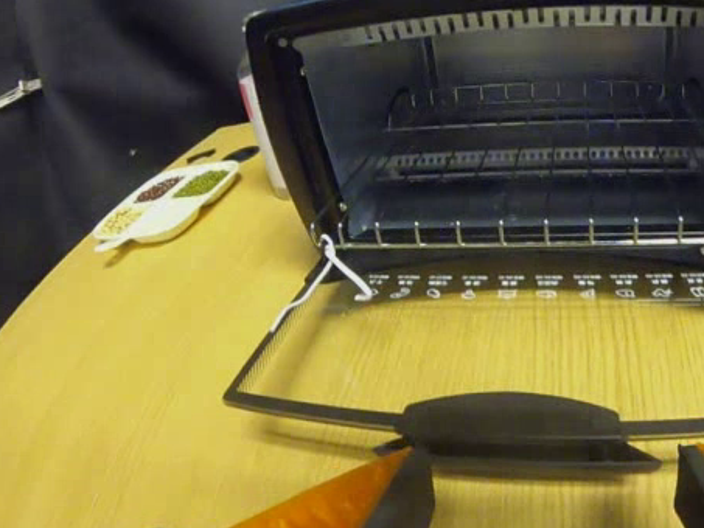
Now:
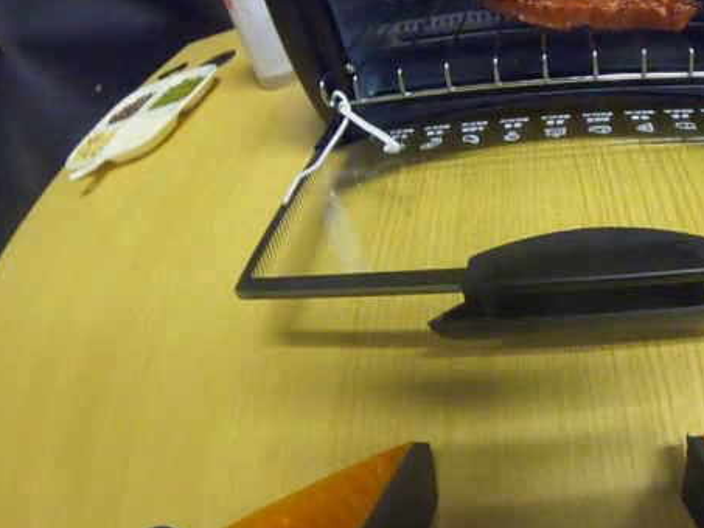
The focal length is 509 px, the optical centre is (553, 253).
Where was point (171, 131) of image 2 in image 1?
[192, 222]
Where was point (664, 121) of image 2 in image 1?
[607, 287]
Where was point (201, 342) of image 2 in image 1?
[192, 429]
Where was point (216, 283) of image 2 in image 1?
[210, 385]
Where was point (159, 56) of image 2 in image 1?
[191, 135]
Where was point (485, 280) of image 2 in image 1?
[419, 428]
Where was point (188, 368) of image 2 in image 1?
[181, 451]
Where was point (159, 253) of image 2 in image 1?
[166, 343]
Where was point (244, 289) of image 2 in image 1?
[230, 400]
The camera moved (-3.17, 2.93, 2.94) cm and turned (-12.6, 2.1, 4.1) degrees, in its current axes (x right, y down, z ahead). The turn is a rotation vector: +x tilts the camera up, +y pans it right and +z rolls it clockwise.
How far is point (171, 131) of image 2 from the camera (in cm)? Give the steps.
In image 1: (192, 222)
Lens distortion: too large to triangulate
Depth by eye: about 33.5 cm
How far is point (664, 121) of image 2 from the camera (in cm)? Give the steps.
In image 1: (607, 287)
Lens distortion: too large to triangulate
Depth by eye: about 22.2 cm
